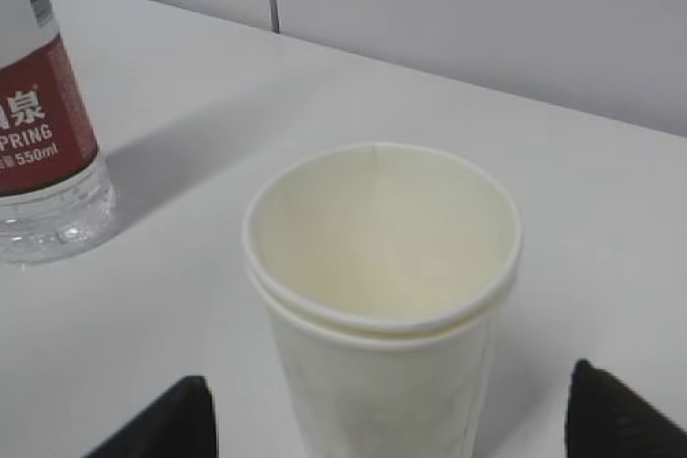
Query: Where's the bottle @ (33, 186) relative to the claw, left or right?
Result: Left.
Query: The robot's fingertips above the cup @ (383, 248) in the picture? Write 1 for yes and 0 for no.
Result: 0.
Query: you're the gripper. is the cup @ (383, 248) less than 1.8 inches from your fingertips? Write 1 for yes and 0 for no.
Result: 0
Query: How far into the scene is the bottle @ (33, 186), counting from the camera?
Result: 10.8 inches.
